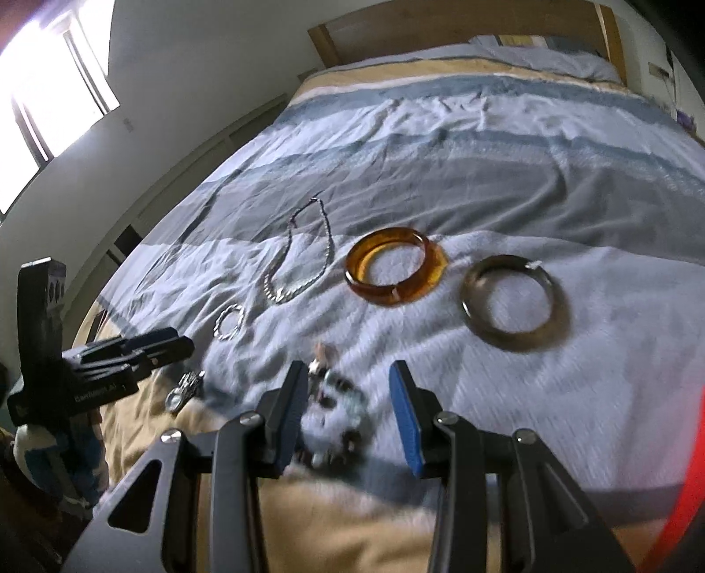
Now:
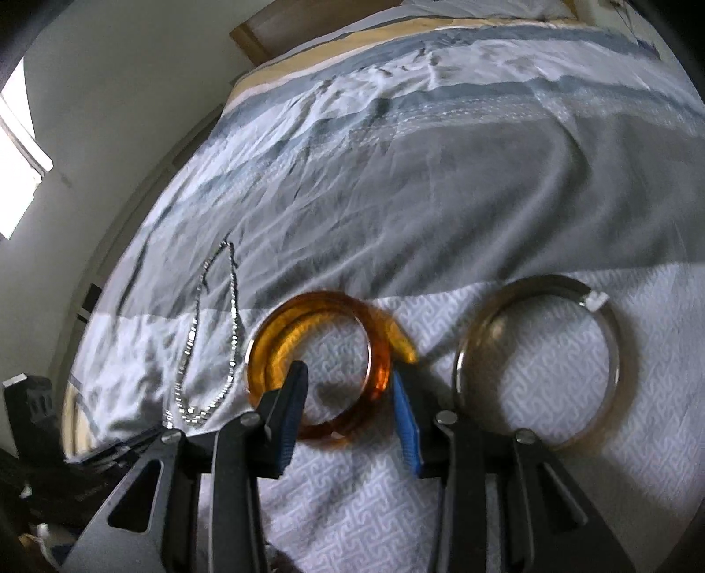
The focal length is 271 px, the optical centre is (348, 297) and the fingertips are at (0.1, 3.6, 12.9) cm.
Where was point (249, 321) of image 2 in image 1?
[340, 242]
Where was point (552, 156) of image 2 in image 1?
[543, 186]
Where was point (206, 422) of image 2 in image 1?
[292, 299]
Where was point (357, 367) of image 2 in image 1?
[412, 264]
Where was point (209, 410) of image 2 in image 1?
[295, 291]
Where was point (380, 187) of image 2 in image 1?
[436, 185]
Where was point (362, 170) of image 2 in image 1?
[426, 173]
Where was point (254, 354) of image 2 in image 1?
[349, 257]
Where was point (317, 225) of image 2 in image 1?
[394, 197]
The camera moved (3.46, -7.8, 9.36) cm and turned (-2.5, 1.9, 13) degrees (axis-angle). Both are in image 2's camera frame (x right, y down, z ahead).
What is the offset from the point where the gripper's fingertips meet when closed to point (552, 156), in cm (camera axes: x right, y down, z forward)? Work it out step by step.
Match in image 1: (543, 186)
Lens distortion: too large to triangulate
Depth by eye ≈ 11.8 cm
Right of the camera ≈ 12.9 cm
Down from the camera ≈ -8.9 cm
Offset = (right, down, depth) - fingertips = (12.9, -8.9, 11.8) - (0.1, 3.6, 12.9) = (12.8, -12.5, -1.1) cm
If I closed now, would that point be between the fingertips? no
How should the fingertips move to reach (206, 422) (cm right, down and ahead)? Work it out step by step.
Match in image 1: (292, 299)
Lens distortion: too large to triangulate
Depth by eye ≈ 13.9 cm
Right of the camera ≈ -8.9 cm
Down from the camera ≈ 7.8 cm
Offset = (right, down, depth) - fingertips = (-8.9, 7.8, 13.9) - (0.1, 3.6, 12.9) = (-9.0, 4.2, 1.0) cm
If I closed now, would that point be between the fingertips? no
